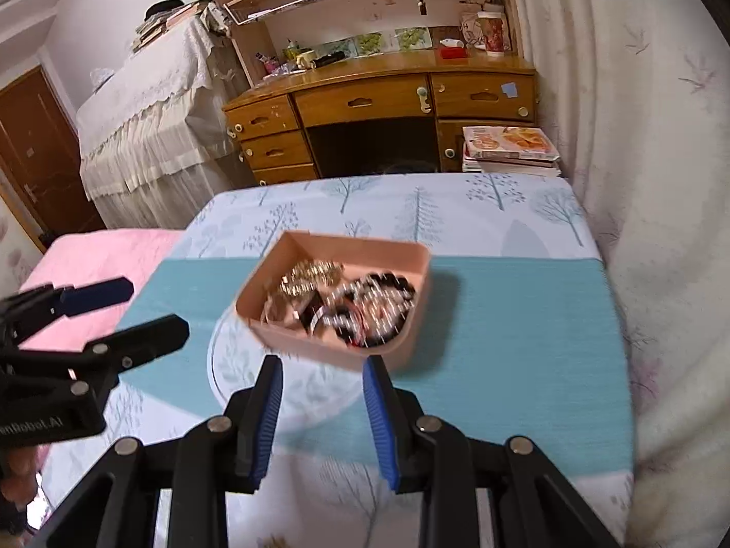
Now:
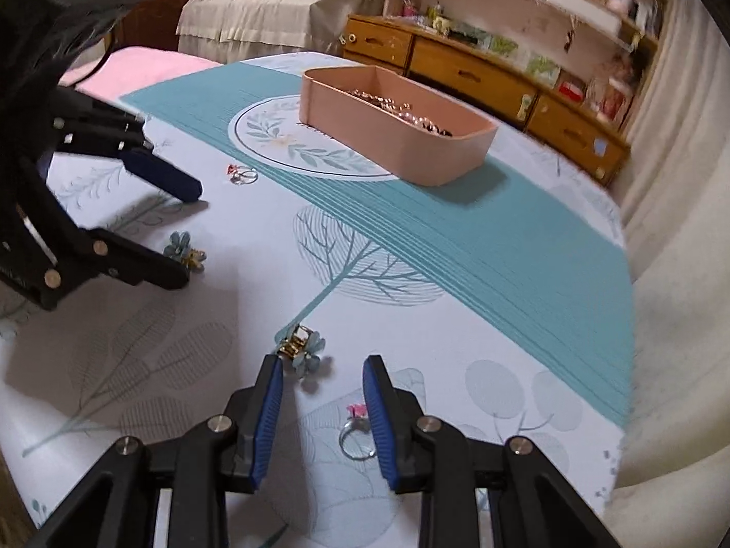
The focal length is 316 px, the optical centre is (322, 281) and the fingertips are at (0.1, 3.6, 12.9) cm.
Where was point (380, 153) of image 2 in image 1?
[347, 367]
